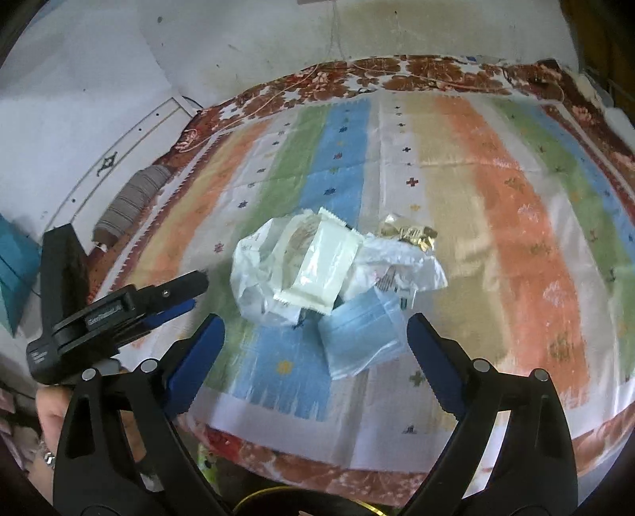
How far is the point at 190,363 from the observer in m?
0.073

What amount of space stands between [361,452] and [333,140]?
57.5cm

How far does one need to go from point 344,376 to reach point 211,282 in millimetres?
256

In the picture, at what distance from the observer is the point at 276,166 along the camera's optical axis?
536 millimetres

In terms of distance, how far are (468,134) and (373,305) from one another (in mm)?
450

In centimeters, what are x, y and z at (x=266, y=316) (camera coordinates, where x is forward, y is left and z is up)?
(22.2, 4.6, -6.2)

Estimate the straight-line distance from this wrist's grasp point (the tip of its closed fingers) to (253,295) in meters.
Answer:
0.117

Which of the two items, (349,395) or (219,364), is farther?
(219,364)

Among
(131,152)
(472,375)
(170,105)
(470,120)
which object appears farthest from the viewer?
(170,105)

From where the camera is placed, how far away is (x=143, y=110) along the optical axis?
87.8 cm

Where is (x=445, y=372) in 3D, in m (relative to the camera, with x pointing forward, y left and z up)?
(0.074, -0.048, -0.045)

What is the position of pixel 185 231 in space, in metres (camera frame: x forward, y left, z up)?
(0.494, 0.293, 0.044)

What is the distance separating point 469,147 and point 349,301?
40.1cm

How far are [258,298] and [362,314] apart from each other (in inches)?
4.04

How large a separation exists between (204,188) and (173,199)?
134 millimetres

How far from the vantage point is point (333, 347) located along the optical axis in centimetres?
23.8

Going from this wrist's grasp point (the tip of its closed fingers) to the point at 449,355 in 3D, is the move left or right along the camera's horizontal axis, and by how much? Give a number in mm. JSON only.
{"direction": "right", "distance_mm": 49}

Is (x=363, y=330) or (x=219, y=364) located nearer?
(x=363, y=330)

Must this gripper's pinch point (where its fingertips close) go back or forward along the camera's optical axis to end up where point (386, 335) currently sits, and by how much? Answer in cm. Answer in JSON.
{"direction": "forward", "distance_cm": 8.7}

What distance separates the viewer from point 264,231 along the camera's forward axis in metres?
0.251

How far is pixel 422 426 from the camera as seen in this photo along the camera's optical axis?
0.545ft

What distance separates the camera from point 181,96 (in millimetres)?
1058

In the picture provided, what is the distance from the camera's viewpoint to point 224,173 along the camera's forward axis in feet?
2.013

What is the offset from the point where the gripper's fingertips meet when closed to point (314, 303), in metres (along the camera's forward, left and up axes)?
(0.099, 0.002, -0.013)

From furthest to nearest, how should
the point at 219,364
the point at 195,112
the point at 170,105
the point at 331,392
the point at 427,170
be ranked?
the point at 195,112 → the point at 170,105 → the point at 427,170 → the point at 219,364 → the point at 331,392

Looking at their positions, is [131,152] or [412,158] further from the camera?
[131,152]

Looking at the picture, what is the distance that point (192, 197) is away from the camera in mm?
594
